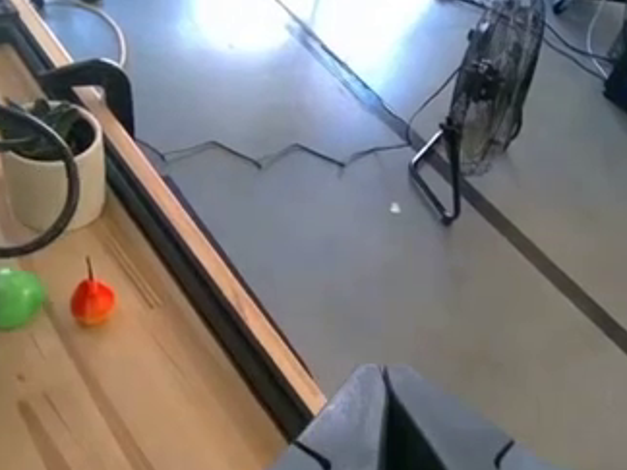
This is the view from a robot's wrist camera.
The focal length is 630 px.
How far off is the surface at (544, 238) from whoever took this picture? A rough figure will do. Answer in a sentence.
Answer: Along the camera's viewing axis, the surface at (544, 238) is 2.0m out.
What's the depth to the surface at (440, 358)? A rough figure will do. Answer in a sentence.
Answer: Measured from the camera, the surface at (440, 358) is 1.6m away.
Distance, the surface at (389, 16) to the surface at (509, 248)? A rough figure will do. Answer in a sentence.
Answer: The direct distance between the surface at (389, 16) and the surface at (509, 248) works out to 1.4m.
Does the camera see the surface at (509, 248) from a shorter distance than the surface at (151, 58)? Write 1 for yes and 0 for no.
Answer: 1
